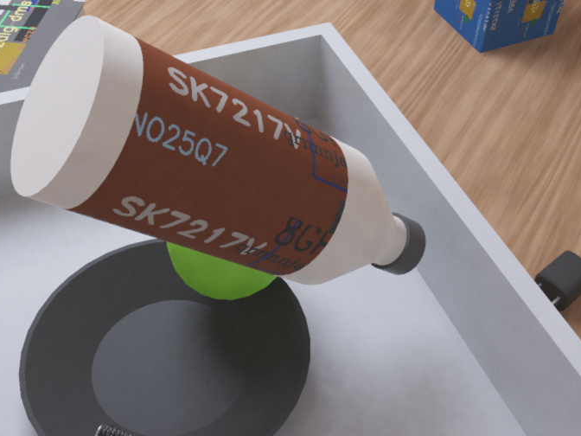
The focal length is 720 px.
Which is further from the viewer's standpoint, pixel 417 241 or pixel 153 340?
pixel 153 340

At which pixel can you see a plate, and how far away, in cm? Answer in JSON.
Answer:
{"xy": [161, 353], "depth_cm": 39.2}

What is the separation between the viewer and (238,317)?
0.407m

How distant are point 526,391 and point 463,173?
18.8 centimetres

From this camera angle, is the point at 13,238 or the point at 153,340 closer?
the point at 153,340

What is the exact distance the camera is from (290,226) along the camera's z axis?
0.940 ft

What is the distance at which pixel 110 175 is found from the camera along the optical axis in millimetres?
239

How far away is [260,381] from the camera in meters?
0.377

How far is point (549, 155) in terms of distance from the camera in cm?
51.7

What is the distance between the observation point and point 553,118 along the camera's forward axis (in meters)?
0.544

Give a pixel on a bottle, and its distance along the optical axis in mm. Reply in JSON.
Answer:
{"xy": [199, 163], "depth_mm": 254}

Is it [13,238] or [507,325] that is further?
[13,238]

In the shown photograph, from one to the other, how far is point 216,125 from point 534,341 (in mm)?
185

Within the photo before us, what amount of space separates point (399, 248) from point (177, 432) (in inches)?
5.71

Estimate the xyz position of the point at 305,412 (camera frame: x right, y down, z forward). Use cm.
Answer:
(0.8, 10.1, 37.4)

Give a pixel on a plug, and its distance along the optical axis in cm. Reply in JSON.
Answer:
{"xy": [565, 279], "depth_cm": 41.5}

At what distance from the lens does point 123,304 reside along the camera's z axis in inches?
16.15

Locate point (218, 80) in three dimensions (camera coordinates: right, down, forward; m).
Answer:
(-0.028, -0.053, 0.277)

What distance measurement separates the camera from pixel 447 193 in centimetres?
38.3

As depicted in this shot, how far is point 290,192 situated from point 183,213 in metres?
0.044
